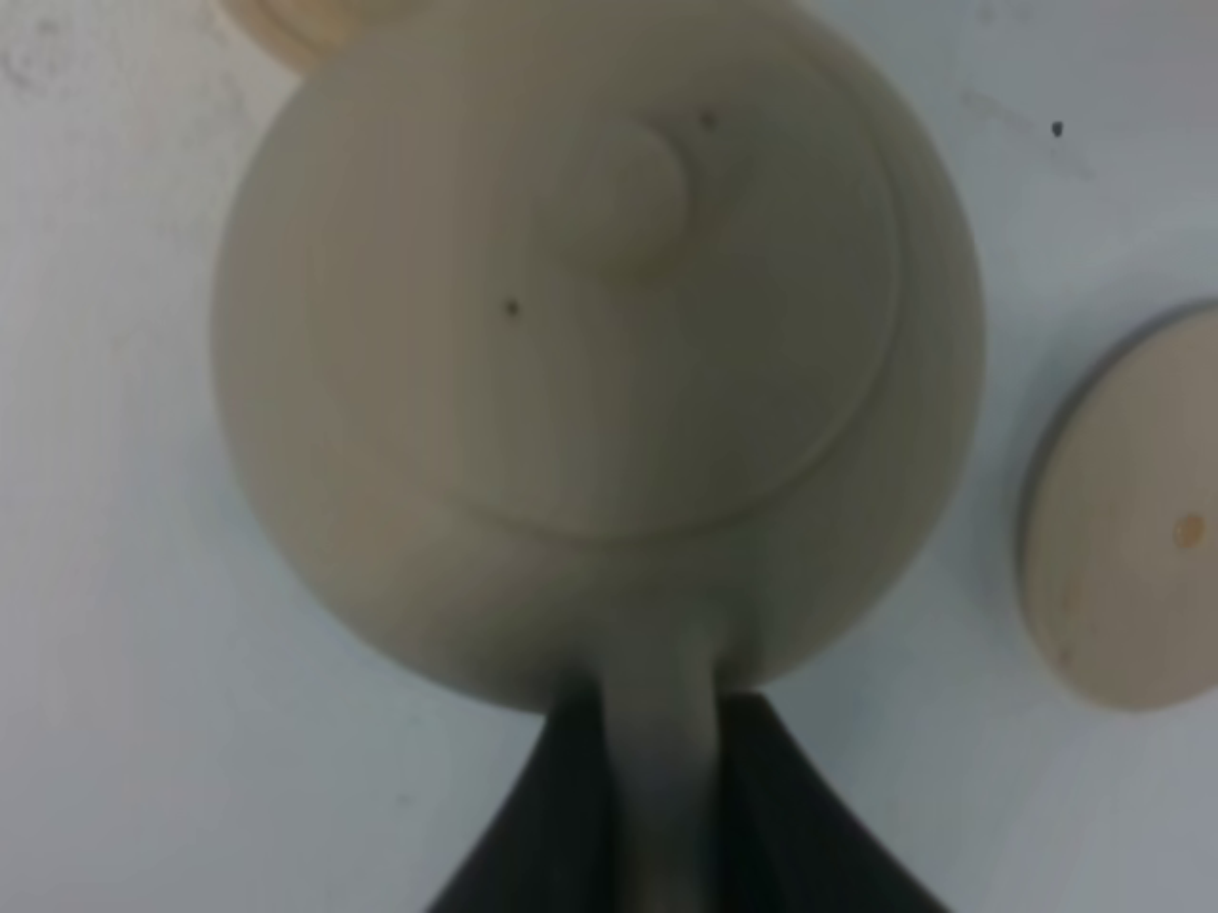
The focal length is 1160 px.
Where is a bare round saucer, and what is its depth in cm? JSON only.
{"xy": [1133, 516], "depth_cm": 30.1}
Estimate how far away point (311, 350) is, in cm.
21.6
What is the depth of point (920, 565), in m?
0.294
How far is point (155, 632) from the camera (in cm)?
22.6
